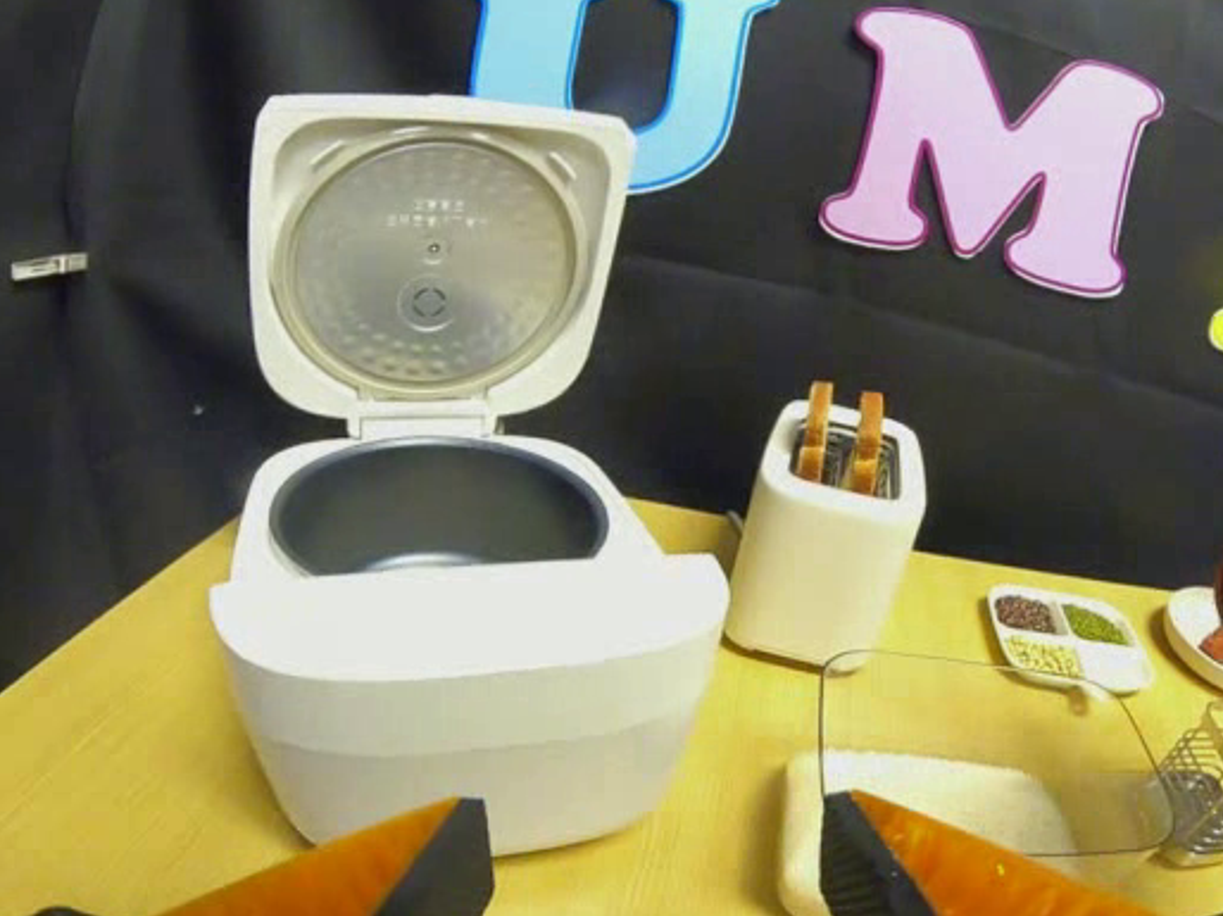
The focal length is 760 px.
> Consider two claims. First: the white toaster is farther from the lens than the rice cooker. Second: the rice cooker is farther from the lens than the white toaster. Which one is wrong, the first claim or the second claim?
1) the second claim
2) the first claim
1)
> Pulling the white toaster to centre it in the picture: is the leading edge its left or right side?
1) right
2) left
2)
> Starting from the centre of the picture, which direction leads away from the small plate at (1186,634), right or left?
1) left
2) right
1)
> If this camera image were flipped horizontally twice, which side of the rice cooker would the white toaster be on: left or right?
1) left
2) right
2)
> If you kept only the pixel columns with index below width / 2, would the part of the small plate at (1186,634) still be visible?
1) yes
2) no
2)
